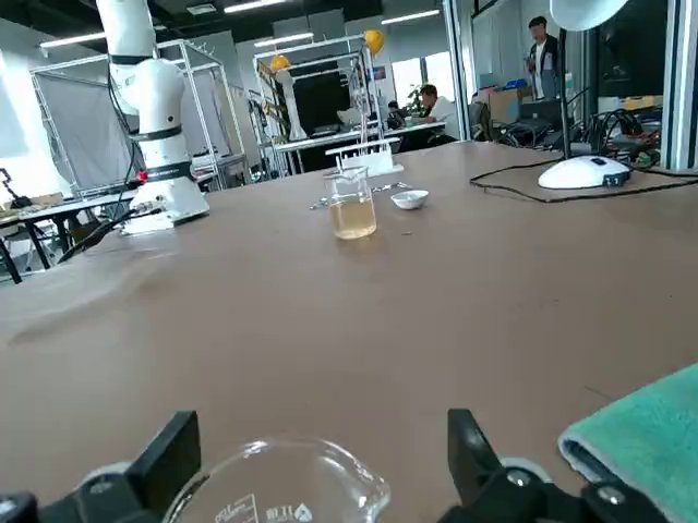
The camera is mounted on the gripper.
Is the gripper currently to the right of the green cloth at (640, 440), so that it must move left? no
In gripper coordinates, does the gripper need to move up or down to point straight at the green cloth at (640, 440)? down
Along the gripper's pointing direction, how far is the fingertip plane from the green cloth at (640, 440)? 3.4 centimetres
